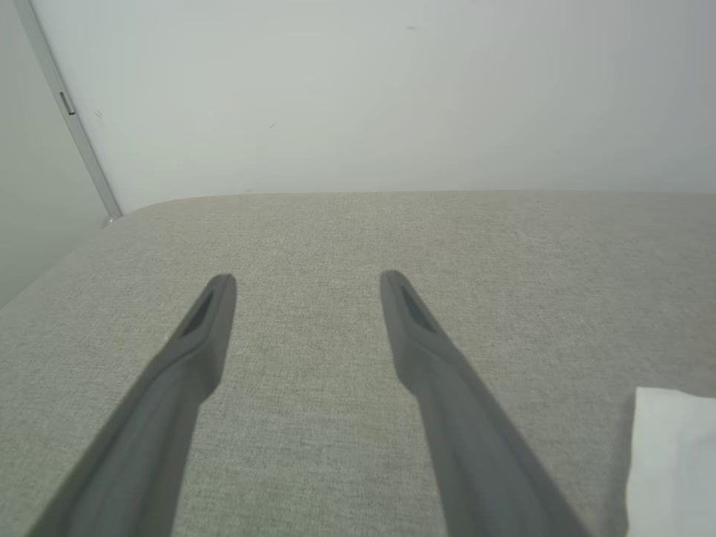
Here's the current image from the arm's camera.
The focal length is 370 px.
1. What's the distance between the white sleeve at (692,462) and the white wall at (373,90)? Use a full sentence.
From the white sleeve at (692,462) to the white wall at (373,90) it is 515 mm.
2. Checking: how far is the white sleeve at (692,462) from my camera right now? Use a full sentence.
The white sleeve at (692,462) is at a depth of 172 mm.
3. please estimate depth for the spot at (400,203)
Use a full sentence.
In this image, the depth of the spot at (400,203) is roughly 407 mm.
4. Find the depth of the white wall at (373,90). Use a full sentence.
The z-distance from the camera to the white wall at (373,90) is 528 mm.
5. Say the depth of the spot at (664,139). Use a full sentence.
The distance from the camera to the spot at (664,139) is 536 mm.
